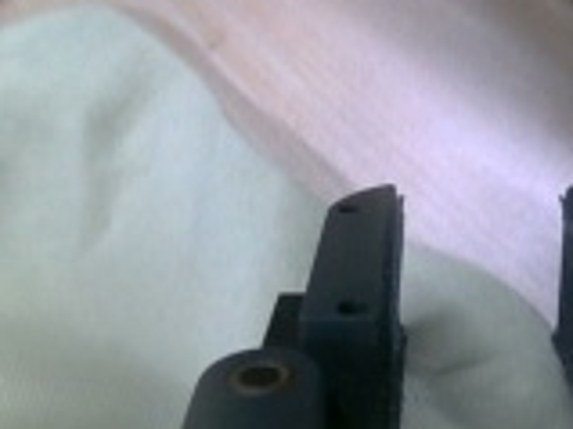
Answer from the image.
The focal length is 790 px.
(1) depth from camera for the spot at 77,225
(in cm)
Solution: 16.2 cm
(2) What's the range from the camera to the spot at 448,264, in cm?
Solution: 12.1 cm
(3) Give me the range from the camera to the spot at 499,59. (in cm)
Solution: 13.5 cm
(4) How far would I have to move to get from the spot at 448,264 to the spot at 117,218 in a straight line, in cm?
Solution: 6.9 cm
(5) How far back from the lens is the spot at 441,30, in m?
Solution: 0.144 m
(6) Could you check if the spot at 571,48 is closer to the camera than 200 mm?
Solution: yes
